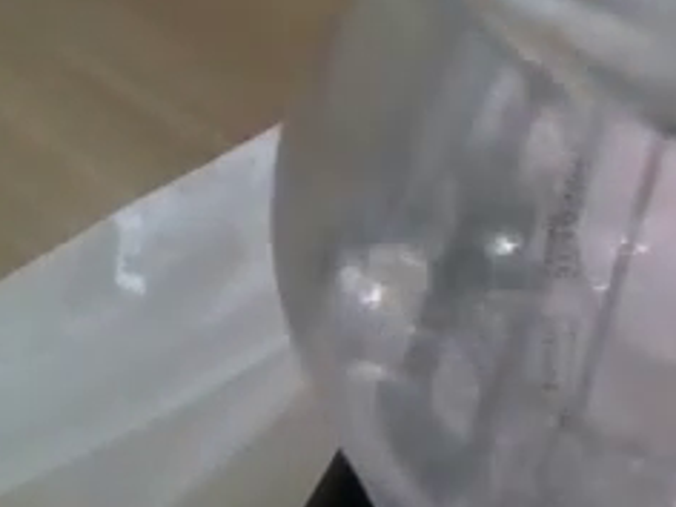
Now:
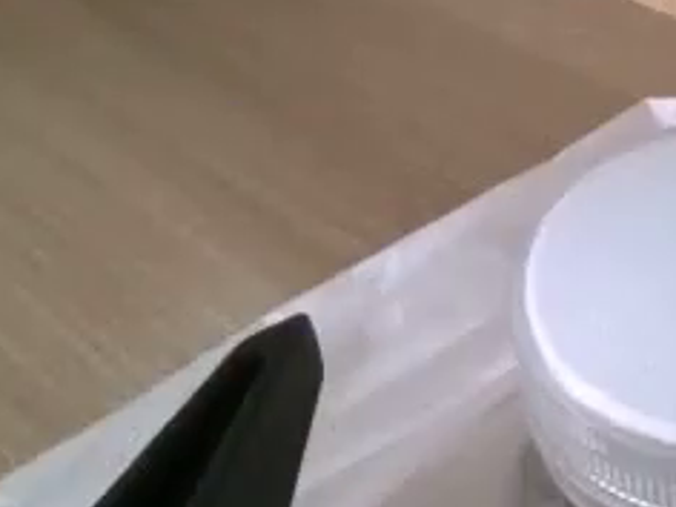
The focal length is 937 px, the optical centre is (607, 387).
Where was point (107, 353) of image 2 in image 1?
out of view
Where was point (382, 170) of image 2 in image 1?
[271, 73]
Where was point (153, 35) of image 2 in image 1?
out of view
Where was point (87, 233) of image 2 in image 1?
out of view
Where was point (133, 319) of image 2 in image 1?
out of view
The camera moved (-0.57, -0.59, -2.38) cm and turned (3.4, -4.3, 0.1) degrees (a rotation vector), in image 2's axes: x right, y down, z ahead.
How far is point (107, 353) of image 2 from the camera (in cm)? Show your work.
Same point in image 1: out of view, so can't triangulate
Depth by eye ≈ 33.6 cm
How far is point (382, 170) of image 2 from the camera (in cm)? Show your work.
Same point in image 1: (271, 73)
Lens distortion: small
With the camera's turn undone = (271, 73) rotated by (-3.4, 4.3, -0.1) degrees = (353, 141)
Disparity in x = 353 − 382 = -29 px
Pixels from centre = 353 − 607 = -254 px
Depth = (focal length × move right − pixels from centre × move ahead) / disparity = (937 × (-0.57) − (-254) × (-2.38)) / (-29) = (-534.09 − 604.52) / (-29) = -1138.61 / (-29) = 39.3 cm
